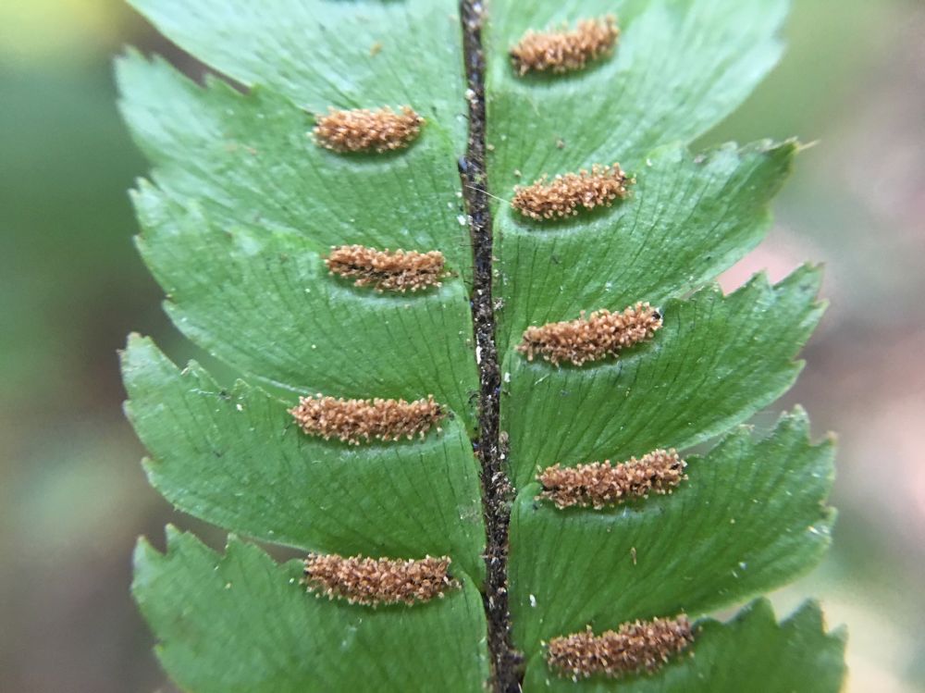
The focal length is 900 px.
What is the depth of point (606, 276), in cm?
2.5
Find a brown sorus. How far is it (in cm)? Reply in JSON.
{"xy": [366, 417], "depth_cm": 2.5}
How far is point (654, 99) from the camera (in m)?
0.026
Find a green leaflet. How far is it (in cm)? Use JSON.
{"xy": [301, 471], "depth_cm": 2.5}
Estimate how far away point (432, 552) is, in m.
0.025
